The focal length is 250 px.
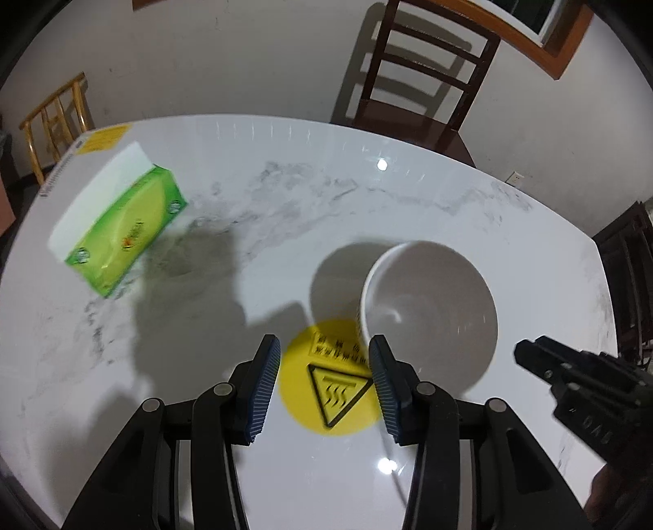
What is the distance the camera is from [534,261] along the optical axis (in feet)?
0.919

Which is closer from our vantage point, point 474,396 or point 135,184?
point 135,184

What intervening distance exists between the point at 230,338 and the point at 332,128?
0.999ft

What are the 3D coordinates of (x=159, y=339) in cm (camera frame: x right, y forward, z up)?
(-14.5, 18.0, -5.5)

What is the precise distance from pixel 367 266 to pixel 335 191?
9.4cm

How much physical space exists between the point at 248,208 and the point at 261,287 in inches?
3.48

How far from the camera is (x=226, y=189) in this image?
250mm

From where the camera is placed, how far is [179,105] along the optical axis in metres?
0.709

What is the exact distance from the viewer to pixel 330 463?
0.162 meters

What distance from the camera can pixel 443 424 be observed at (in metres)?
0.057

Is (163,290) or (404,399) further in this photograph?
(163,290)

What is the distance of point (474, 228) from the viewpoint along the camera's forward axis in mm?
280

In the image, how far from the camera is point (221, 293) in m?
0.205

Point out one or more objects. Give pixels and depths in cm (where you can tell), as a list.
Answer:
- green tissue box [122,228]: 16.5 cm
- round yellow warning sticker [330,387]: 18.8 cm
- white bowl [432,309]: 20.9 cm
- marble table [326,183]: 26.9 cm
- light wooden chair [56,118]

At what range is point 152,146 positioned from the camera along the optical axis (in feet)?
0.880

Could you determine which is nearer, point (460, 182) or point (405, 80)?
point (460, 182)

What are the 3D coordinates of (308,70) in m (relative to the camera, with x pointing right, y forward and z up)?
(-0.056, 0.638, 0.701)

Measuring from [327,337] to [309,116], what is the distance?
0.910 metres
